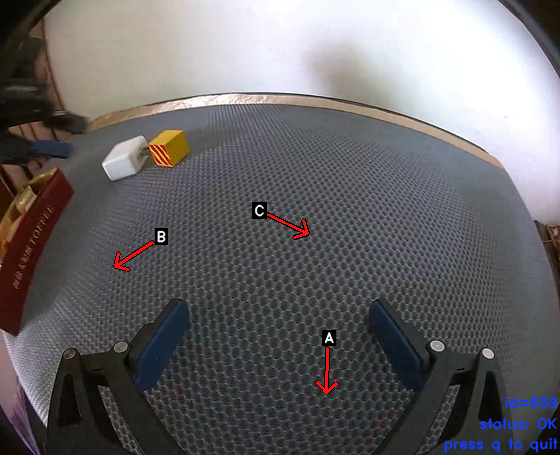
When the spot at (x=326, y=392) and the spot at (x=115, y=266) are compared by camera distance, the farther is the spot at (x=115, y=266).
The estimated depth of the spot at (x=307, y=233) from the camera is 0.152 m.
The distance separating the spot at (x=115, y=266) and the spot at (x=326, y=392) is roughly 0.176 m.
